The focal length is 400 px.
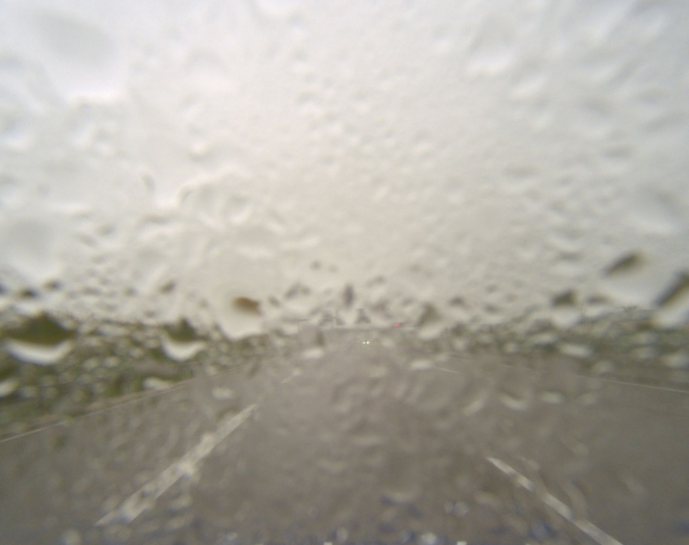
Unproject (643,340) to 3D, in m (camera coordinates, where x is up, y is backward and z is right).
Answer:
(-2.47, -14.13, 10.44)

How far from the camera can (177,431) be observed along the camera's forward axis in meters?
7.15

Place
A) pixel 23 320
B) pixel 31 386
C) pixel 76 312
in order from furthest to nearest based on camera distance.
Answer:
1. pixel 76 312
2. pixel 23 320
3. pixel 31 386

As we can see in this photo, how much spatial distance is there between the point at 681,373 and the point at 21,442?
662 inches

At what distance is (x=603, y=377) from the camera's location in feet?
49.3

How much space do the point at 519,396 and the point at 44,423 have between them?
11757 mm

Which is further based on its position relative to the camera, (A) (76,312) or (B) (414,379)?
(A) (76,312)

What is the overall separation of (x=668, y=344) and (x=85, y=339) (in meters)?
24.1

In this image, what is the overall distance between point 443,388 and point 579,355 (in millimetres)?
8223

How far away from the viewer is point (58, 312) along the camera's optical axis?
770 inches

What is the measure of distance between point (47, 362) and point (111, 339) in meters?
5.81

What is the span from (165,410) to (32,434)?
2857 mm

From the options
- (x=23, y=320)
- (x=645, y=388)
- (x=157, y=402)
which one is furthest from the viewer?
(x=23, y=320)

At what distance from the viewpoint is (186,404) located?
10355 millimetres

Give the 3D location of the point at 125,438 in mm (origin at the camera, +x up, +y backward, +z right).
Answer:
(-3012, -6629, -4023)

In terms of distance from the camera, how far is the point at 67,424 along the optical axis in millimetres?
7944

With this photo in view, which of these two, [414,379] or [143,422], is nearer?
[143,422]

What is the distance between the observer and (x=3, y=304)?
16.5 metres

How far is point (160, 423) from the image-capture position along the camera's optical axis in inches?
309

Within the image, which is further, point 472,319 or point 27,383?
point 27,383

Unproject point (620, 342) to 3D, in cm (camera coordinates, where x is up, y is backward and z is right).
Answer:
(-279, -1555, 1066)

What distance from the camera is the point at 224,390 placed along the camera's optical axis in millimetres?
13389

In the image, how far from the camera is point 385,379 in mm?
15183
